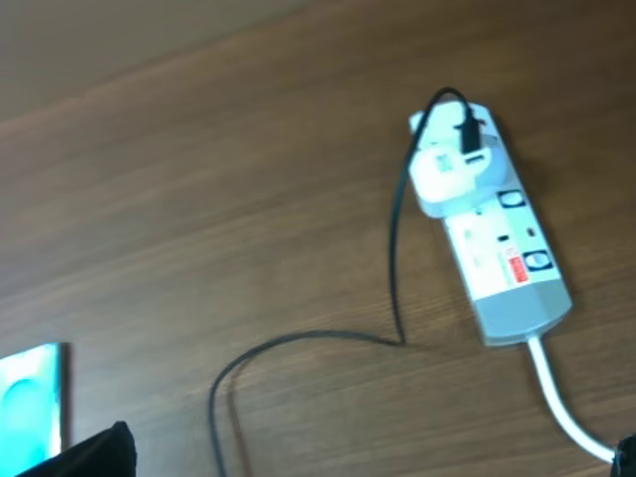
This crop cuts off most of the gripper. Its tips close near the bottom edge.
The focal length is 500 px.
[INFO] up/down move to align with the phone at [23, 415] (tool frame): 20.2 cm down
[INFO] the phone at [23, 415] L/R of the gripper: Left
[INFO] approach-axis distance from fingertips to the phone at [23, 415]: 24.5 cm
